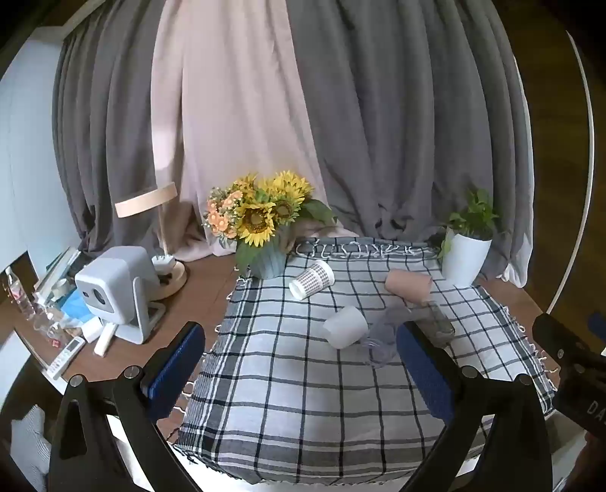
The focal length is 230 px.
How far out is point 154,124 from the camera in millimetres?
516

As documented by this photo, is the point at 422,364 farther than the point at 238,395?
No

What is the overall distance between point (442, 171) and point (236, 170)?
60.4 centimetres

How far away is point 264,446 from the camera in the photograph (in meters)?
0.248

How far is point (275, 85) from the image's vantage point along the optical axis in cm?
48.1

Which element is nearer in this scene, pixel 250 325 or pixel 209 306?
pixel 250 325

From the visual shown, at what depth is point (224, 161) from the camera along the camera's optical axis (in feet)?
1.896

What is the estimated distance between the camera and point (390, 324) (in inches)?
17.65

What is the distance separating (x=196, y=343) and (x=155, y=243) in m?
0.815

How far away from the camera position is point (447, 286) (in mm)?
546

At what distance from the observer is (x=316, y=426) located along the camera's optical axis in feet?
0.905

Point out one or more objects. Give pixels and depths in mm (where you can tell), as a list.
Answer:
- pink cup (408, 285): 494 mm
- plain white cup (345, 326): 389 mm
- square clear glass (436, 322)
- lamp (146, 200): 437 mm
- clear ribbed glass (384, 335)
- patterned paper cup (311, 279): 528 mm

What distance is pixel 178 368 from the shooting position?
7.5 cm

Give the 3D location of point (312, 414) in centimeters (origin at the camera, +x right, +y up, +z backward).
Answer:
(1.8, -23.8, -29.5)

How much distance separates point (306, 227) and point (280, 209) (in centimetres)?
23.1

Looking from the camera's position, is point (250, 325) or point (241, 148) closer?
point (250, 325)

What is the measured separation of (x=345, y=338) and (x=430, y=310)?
24.3 centimetres

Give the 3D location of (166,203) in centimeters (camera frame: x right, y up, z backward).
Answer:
(-43.8, 17.8, -66.3)
